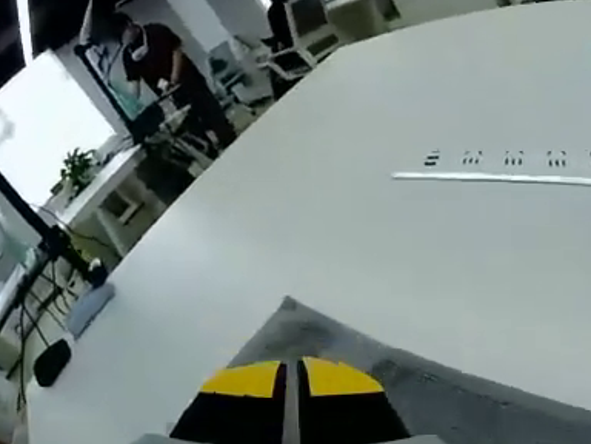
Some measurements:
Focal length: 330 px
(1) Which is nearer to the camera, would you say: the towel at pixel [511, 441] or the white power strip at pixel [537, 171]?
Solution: The towel
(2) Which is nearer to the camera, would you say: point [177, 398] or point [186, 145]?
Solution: Point [177, 398]
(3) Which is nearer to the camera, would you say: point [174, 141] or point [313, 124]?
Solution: Point [313, 124]
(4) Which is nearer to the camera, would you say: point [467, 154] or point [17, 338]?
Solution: Point [467, 154]
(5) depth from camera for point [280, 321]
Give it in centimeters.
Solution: 25.3 centimetres
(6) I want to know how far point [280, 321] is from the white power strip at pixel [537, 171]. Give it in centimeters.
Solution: 24.7 centimetres
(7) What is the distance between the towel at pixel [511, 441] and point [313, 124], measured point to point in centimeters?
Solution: 50.9 centimetres
